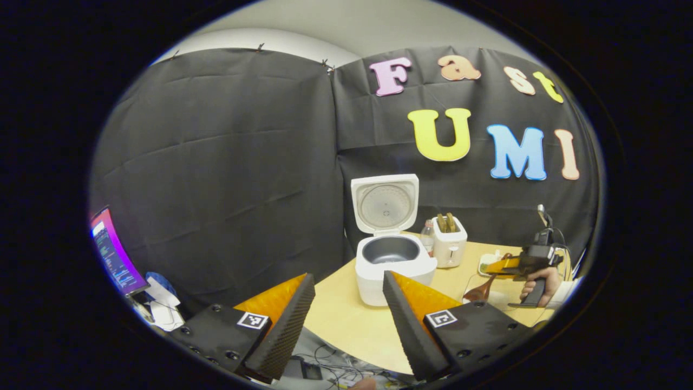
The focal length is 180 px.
Prompt: i need the depth for the open rice cooker near (x=391, y=254)
Use mm.
Response: Depth: 706mm.

Prompt: Depth estimate for point (x=357, y=101), please. Use mm.
Response: The depth is 1027mm.

Prompt: Check which of point (x=285, y=307) and point (x=491, y=205) is farther from the camera.
Response: Farther: point (x=491, y=205)

Prompt: What's the distance to point (x=466, y=223) from the camera position, in mm?
Response: 818mm.

